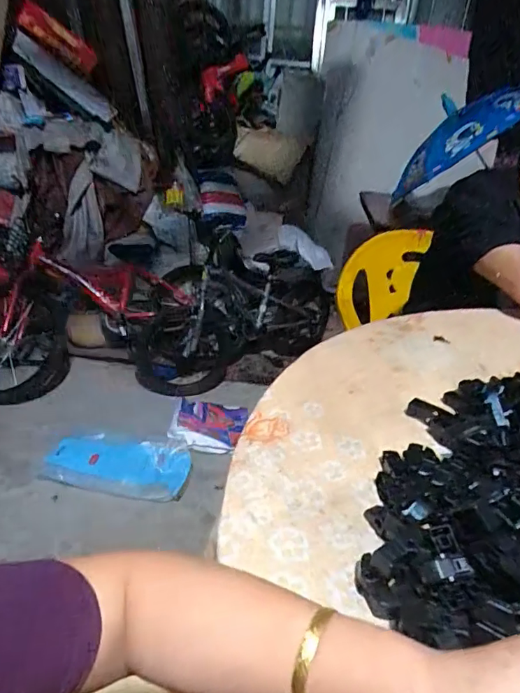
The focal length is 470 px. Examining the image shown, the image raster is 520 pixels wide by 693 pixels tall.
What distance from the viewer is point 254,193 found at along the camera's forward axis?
98.72 inches

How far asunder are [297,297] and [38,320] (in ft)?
3.77

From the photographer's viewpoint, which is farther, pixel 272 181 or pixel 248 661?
pixel 272 181

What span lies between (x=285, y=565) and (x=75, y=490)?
3.876ft

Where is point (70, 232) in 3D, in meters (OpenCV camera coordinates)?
(-0.805, -0.483, 1.995)

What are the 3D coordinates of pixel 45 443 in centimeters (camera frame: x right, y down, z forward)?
(-68.4, 30.8, 149.1)

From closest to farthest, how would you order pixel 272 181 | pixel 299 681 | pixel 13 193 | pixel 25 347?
1. pixel 299 681
2. pixel 13 193
3. pixel 25 347
4. pixel 272 181

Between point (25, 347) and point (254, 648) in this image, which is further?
point (25, 347)

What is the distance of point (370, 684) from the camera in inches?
9.40

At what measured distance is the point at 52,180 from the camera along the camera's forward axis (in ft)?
4.96

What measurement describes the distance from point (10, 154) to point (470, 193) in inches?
53.37

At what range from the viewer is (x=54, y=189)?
5.031 feet

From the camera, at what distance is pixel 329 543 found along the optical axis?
0.40m

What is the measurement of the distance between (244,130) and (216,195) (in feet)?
2.16

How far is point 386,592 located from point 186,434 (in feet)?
4.17

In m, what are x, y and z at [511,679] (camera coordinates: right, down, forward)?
(0.114, 0.150, 0.211)

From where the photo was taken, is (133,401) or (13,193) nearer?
(13,193)

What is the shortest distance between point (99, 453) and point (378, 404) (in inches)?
44.29

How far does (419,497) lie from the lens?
425 millimetres

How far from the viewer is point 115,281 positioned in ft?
5.80

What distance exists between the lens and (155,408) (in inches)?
67.80

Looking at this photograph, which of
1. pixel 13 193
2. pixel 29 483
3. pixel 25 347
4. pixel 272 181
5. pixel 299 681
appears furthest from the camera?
pixel 272 181

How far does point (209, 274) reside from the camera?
75.05 inches
